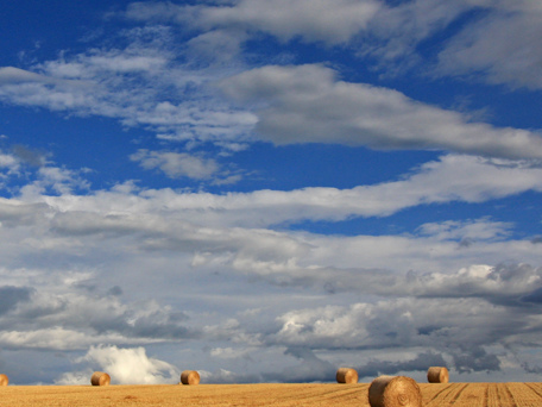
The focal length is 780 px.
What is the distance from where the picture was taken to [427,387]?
4655 centimetres

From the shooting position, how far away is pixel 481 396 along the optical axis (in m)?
35.7

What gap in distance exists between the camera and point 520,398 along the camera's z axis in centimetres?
3541

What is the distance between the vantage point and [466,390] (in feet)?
137

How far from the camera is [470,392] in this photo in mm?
40360

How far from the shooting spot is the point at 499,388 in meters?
45.0

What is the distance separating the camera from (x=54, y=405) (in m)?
28.0
